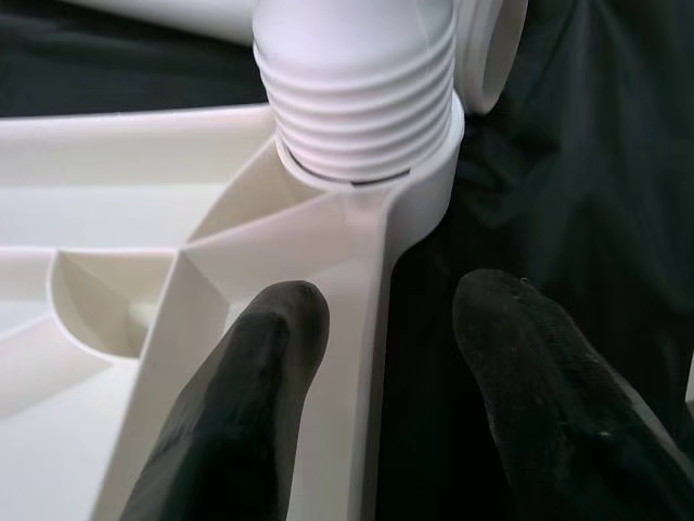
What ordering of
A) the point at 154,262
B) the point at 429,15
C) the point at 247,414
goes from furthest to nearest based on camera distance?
1. the point at 154,262
2. the point at 429,15
3. the point at 247,414

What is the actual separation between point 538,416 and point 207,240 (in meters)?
0.104

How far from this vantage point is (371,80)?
4.24 inches

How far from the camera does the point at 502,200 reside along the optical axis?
0.529 feet

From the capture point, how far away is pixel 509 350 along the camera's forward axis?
0.237 feet

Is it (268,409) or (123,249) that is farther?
(123,249)

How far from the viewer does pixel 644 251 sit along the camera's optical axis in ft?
0.465

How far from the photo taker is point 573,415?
5.8 cm

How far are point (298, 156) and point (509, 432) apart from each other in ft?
0.313

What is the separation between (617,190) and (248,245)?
128mm

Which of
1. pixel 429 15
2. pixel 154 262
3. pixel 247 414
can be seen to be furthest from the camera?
pixel 154 262

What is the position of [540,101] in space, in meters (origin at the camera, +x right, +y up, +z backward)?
(0.079, 0.065, -0.183)

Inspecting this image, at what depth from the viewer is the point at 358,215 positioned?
13.0 centimetres

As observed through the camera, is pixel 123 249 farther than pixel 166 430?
Yes

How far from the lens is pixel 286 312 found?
0.079 metres

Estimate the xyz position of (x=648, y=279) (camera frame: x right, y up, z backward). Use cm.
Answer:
(9.3, -0.6, -13.7)

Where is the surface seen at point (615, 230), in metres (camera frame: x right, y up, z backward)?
(0.088, 0.009, -0.147)

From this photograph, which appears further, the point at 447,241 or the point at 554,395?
the point at 447,241

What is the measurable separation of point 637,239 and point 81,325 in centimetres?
17.9

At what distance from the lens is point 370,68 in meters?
0.106

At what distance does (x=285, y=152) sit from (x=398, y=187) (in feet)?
0.129

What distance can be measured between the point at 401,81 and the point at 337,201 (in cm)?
3.7

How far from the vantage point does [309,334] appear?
8.6 centimetres
